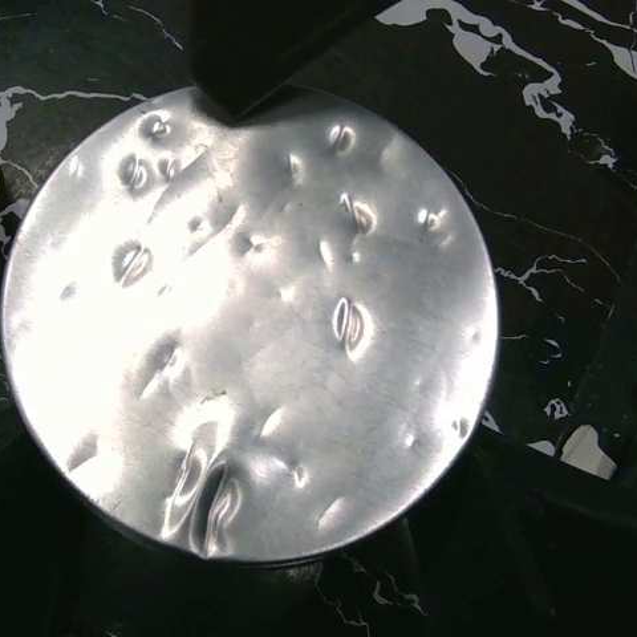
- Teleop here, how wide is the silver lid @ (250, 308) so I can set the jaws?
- 77 mm wide.
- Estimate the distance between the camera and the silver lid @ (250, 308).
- Estimated at 90 mm.
